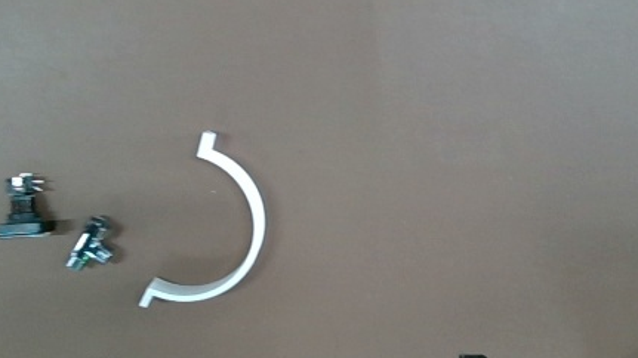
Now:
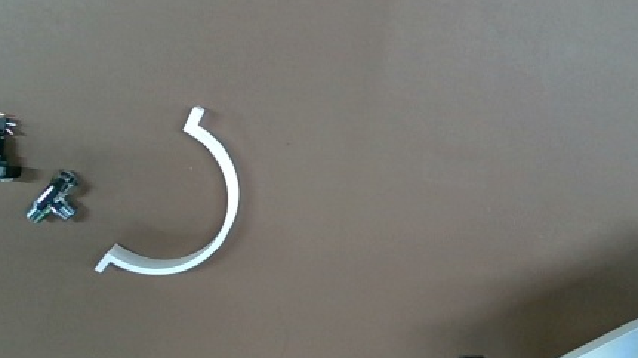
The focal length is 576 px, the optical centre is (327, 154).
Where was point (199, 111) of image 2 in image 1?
[210, 136]
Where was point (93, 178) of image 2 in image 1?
[123, 218]
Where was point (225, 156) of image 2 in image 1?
[243, 173]
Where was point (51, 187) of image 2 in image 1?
[84, 234]
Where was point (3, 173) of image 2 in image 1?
[39, 229]
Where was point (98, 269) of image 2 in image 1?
[143, 305]
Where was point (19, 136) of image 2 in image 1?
[48, 192]
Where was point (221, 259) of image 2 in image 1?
[258, 275]
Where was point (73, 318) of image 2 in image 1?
[128, 356]
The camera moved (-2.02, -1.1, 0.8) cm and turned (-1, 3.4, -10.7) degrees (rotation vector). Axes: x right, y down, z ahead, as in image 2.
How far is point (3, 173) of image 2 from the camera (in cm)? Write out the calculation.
Same point in image 1: (39, 229)
Lens distortion: small
Without the rotation = (39, 229) rotated by (1, -3.4, 10.7) degrees = (-13, 161)
Parallax in x = -13 - 3 = -16 px
Pixels from centre = -13 - 327 = -340 px
Depth = (focal length * move right - pixels from centre * move ahead) / parallax = (576 * (-2.02) - (-340) * 0.8) / (-16) = (-1163.52 - (-272)) / (-16) = -891.52 / (-16) = 55.7 cm
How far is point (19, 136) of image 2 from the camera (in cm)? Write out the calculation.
Same point in image 1: (48, 192)
Lens distortion: small
Without the rotation = (48, 192) rotated by (1, -3.4, 10.7) degrees = (3, 126)
Parallax in x = 3 - 19 = -16 px
Pixels from centre = 3 - 327 = -324 px
Depth = (focal length * move right - pixels from centre * move ahead) / parallax = (576 * (-2.02) - (-324) * 0.8) / (-16) = (-1163.52 - (-259.2)) / (-16) = -904.32 / (-16) = 56.5 cm
